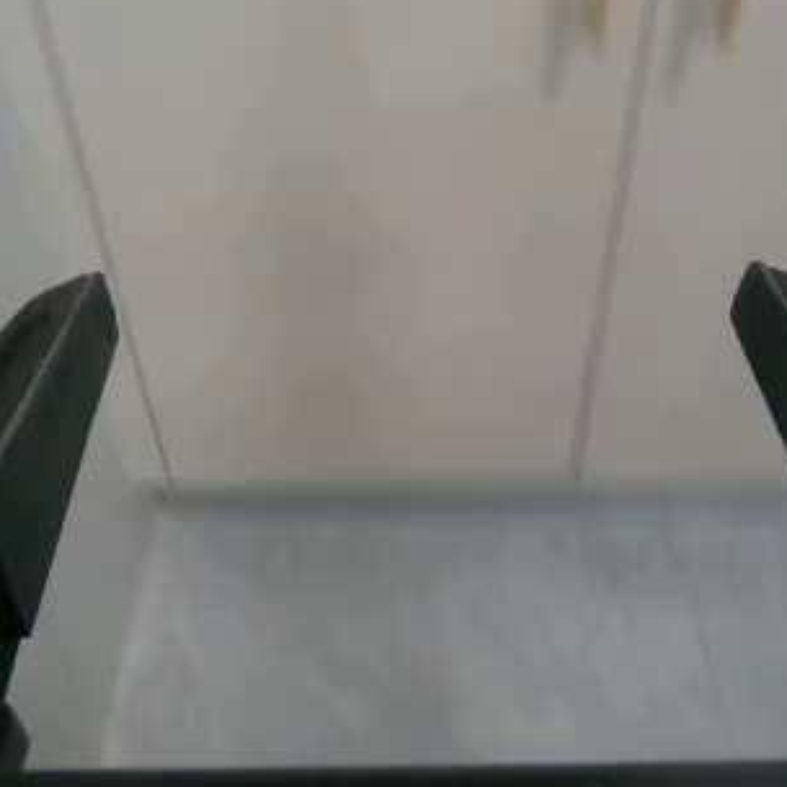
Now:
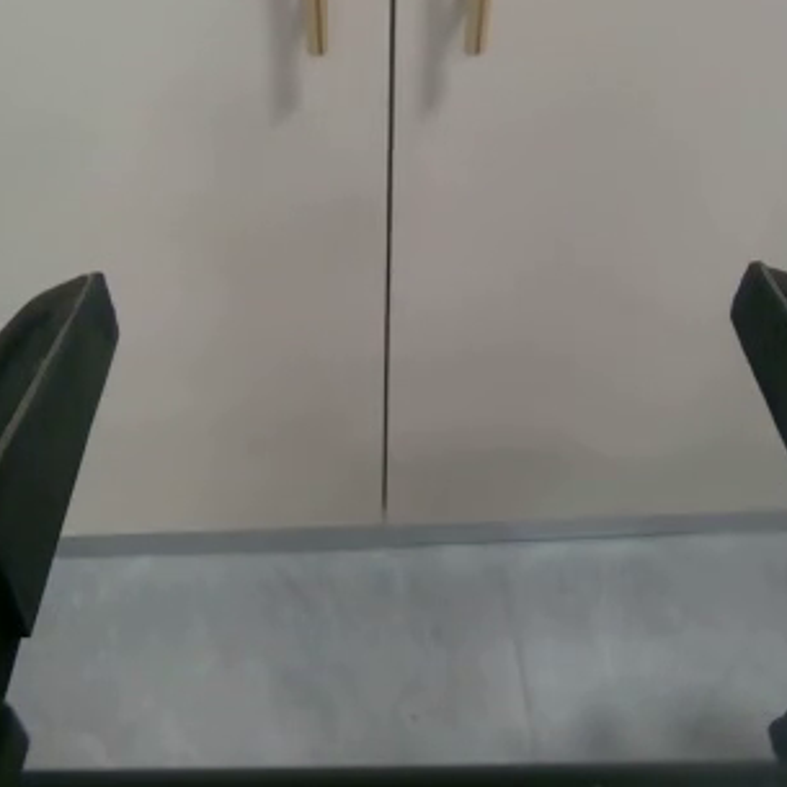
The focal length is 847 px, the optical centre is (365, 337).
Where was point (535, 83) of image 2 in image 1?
[765, 70]
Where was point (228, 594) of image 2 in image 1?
[422, 546]
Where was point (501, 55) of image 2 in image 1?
[740, 46]
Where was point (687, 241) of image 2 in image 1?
out of view
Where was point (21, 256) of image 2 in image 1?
[312, 219]
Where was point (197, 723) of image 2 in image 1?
[404, 655]
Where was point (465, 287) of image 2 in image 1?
[677, 254]
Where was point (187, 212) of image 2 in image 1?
[455, 182]
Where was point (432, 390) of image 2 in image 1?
[632, 352]
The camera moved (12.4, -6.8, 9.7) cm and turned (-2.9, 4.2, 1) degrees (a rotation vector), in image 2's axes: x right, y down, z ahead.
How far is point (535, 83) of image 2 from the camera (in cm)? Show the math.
Same point in image 1: (765, 70)
Lens distortion: small
Without the rotation = (765, 70) rotated by (2.9, -4.2, -1) degrees = (693, 25)
Disparity in x = 693 - 535 = 158 px
Pixels from centre = 693 - 365 = 328 px
Depth = (focal length × move right - pixels from centre × move ahead) / disparity = (847 × 12.4 - 328 × 9.7) / 158 = (10502.8 - 3181.6) / 158 = 7321.2 / 158 = 46.3 cm
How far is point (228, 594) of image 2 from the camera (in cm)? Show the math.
Same point in image 1: (422, 546)
Lens distortion: small
Without the rotation = (422, 546) rotated by (2.9, -4.2, -1) degrees = (363, 500)
Disparity in x = 363 - 228 = 135 px
Pixels from centre = 363 - 365 = -2 px
Depth = (focal length × move right - pixels from centre × move ahead) / disparity = (847 × 12.4 - (-2) × 9.7) / 135 = (10502.8 - (-19.4)) / 135 = 10522.2 / 135 = 77.9 cm
